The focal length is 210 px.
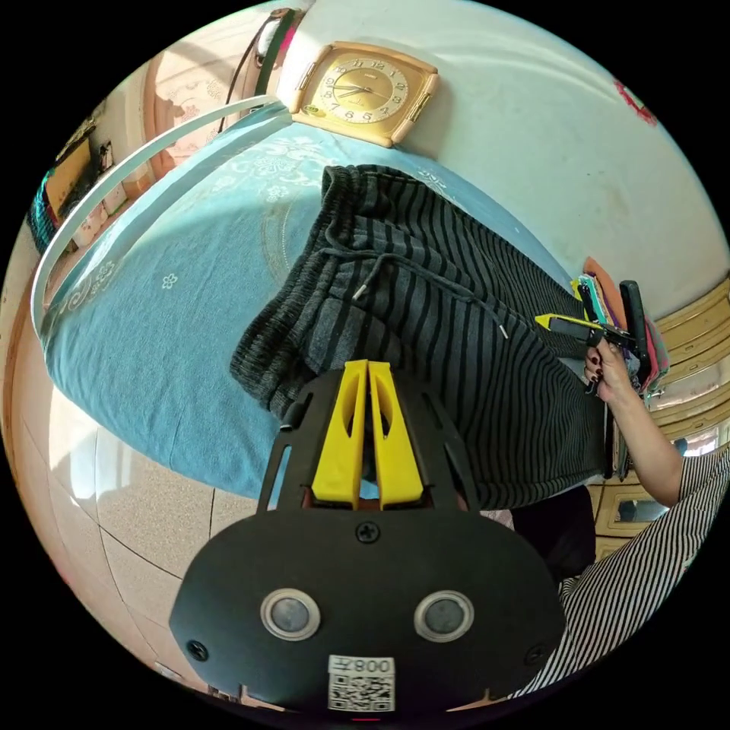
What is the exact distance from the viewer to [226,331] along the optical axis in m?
0.26

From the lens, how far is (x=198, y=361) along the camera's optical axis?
234mm

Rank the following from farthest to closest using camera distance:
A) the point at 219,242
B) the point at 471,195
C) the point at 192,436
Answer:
the point at 471,195
the point at 219,242
the point at 192,436

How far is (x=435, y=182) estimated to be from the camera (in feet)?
1.94

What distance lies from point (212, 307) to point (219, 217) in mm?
221

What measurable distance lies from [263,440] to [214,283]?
0.825ft

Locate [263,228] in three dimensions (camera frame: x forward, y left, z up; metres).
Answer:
(0.320, 0.200, 0.266)

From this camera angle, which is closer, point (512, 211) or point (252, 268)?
point (252, 268)

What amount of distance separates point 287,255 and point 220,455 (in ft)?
1.07

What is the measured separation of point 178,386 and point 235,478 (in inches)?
5.66

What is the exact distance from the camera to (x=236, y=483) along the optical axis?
22.3 centimetres

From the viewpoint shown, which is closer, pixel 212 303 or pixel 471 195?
pixel 212 303

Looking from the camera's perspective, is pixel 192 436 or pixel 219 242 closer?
pixel 192 436

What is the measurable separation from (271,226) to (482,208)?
84.1cm

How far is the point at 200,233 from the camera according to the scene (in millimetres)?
271

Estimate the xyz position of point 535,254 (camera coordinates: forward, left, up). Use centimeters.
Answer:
(75.6, -80.5, 56.2)

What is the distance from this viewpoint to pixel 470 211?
0.61 metres

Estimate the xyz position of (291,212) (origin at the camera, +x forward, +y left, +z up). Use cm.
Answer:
(35.0, 16.1, 32.3)

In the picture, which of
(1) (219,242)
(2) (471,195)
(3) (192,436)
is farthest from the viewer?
(2) (471,195)

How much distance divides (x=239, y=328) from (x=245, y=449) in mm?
165

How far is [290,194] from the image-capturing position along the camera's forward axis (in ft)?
1.18

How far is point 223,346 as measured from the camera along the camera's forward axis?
253 mm

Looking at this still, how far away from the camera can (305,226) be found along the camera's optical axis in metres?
0.35
